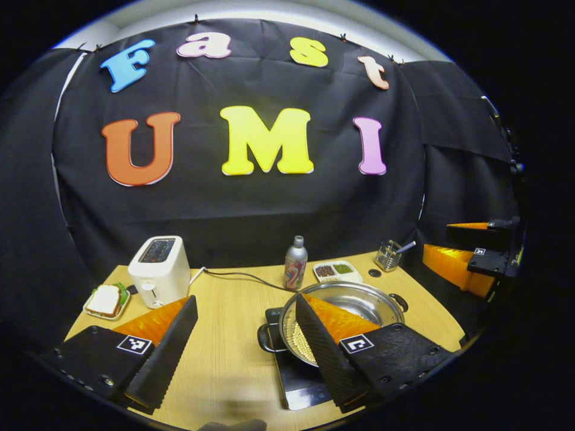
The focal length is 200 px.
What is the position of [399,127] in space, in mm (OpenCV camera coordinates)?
(585, -490, 744)

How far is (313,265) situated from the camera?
0.641 metres

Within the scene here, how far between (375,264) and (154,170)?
873 millimetres

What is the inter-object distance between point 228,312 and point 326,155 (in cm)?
65.5

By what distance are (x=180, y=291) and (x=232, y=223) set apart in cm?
33.1

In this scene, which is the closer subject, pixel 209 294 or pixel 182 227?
pixel 209 294

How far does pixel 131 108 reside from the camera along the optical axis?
39.8cm

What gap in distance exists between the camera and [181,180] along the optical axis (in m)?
0.555

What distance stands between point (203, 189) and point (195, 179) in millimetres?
47

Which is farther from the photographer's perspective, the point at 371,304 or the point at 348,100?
the point at 348,100

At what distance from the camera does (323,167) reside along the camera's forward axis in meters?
0.688

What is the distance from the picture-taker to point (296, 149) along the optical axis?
0.642 metres

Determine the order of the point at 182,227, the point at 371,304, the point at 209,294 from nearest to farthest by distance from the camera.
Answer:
the point at 371,304
the point at 209,294
the point at 182,227

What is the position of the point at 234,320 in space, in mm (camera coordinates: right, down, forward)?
(-108, 269, 358)

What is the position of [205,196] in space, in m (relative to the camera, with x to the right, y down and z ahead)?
(-0.272, -0.076, 0.598)

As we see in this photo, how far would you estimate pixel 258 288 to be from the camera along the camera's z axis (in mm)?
510

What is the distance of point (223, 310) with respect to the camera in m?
0.391

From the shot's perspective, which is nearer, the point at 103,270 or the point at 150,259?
the point at 150,259

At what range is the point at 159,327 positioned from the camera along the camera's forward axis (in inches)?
2.93

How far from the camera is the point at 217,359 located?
0.237 metres

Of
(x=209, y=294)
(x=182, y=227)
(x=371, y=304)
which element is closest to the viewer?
(x=371, y=304)

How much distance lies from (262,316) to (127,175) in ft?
2.151

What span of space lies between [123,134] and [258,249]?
2.321 feet
